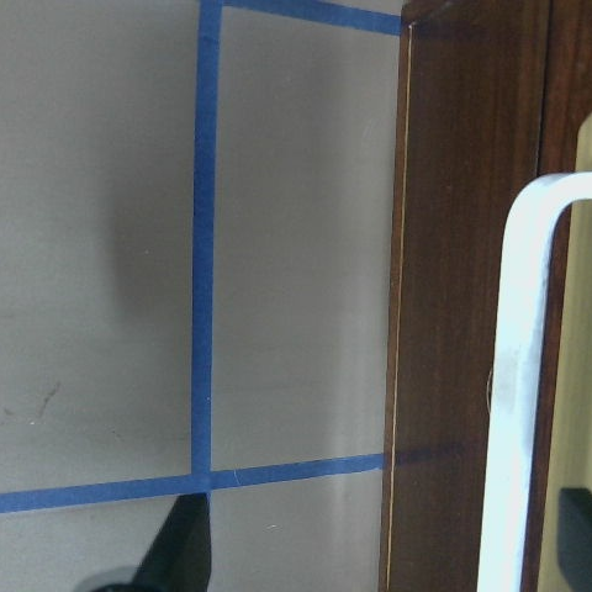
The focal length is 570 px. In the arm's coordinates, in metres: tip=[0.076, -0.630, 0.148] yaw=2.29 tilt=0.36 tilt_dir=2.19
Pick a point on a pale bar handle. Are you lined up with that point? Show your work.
Pale bar handle: pixel (519, 371)
Going straight down, the gripper lands at: (258, 369)
Offset right in the image ≈ 0.040 m
Offset up in the image ≈ 0.035 m
Image right, in the arm's axes = (cos(yaw), sin(yaw)) = (cos(2.29), sin(2.29)) = (-0.659, 0.752)
Image up, in the arm's axes = (-sin(yaw), cos(yaw)) = (-0.752, -0.659)
Move = offset right · image right + offset up · image up = 0.040 · (-0.659, 0.752) + 0.035 · (-0.752, -0.659) = (-0.053, 0.007) m
New position = tip + move = (0.076, -0.630) + (-0.053, 0.007) = (0.023, -0.623) m
Length of the move = √((-0.053)² + 0.007²) = 0.053 m
Lined up (within 0.02 m)? 0.053 ≥ 0.02, so no
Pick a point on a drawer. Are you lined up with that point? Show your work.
Drawer: pixel (468, 247)
Going straight down, the gripper lands at: (258, 369)
Offset right in the image ≈ 0.077 m
Offset up in the image ≈ 0.065 m
Image right, in the arm's axes = (cos(yaw), sin(yaw)) = (cos(2.29), sin(2.29)) = (-0.659, 0.752)
Image up, in the arm's axes = (-sin(yaw), cos(yaw)) = (-0.752, -0.659)
Move = offset right · image right + offset up · image up = 0.077 · (-0.659, 0.752) + 0.065 · (-0.752, -0.659) = (-0.100, 0.015) m
New position = tip + move = (0.076, -0.630) + (-0.100, 0.015) = (-0.024, -0.615) m
Length of the move = √((-0.100)² + 0.015²) = 0.101 m
Lined up (within 0.02 m)? 0.101 ≥ 0.02, so no
